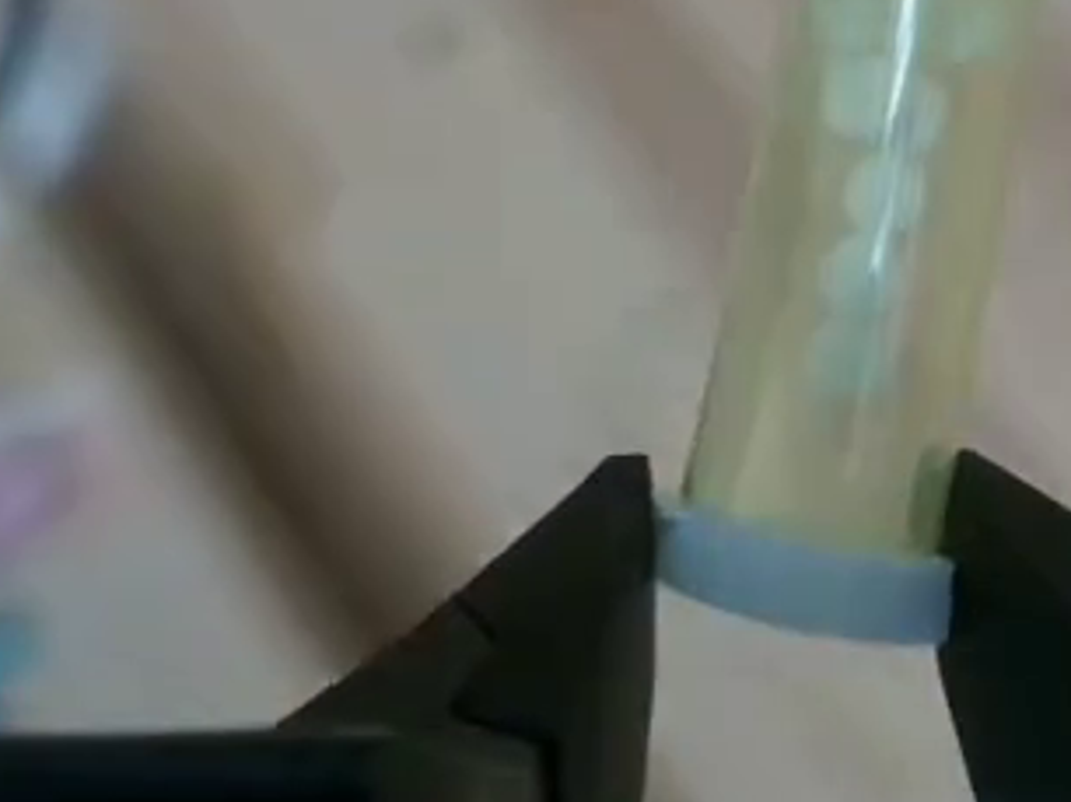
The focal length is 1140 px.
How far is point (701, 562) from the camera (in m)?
0.092
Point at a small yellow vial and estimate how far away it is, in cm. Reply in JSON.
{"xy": [803, 516], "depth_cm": 9.3}
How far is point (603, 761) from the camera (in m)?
0.074
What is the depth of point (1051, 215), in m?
0.174
